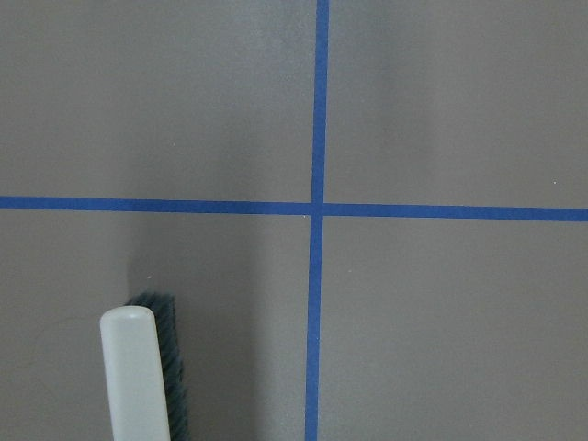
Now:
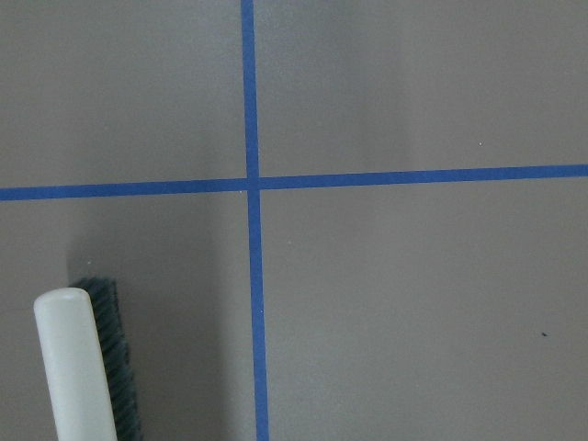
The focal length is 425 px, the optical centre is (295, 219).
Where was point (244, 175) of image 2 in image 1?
[309, 200]
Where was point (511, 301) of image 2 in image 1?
[575, 347]
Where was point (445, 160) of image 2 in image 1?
[516, 197]
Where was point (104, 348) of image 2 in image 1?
[163, 366]
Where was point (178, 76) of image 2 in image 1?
[249, 97]
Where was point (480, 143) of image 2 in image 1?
[555, 182]
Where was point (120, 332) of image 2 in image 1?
[177, 348]
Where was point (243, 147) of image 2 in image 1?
[309, 171]
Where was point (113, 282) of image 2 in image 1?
[172, 299]
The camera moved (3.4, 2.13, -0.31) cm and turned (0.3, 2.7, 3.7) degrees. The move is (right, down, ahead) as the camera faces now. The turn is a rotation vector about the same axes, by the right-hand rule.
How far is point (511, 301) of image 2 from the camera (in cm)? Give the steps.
Same point in image 1: (575, 347)
Lens distortion: small
Without the rotation = (575, 347) rotated by (-0.3, -2.7, -3.7) degrees = (555, 328)
Disparity in x = 555 − 511 = 44 px
Pixels from centre = 555 − 295 = 260 px
Depth = (focal length × move right − pixels from centre × move ahead) ÷ disparity = (425 × 3.4 − 260 × (-0.31)) ÷ 44 = (1445 − (-80.6)) ÷ 44 = 1525.6 ÷ 44 = 34.7 cm
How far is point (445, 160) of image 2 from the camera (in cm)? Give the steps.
Same point in image 1: (516, 197)
Lens distortion: small
Without the rotation = (516, 197) rotated by (-0.3, -2.7, -3.7) degrees = (489, 186)
Disparity in x = 489 − 445 = 44 px
Pixels from centre = 489 − 295 = 194 px
Depth = (focal length × move right − pixels from centre × move ahead) ÷ disparity = (425 × 3.4 − 194 × (-0.31)) ÷ 44 = (1445 − (-60.14)) ÷ 44 = 1505.14 ÷ 44 = 34.2 cm
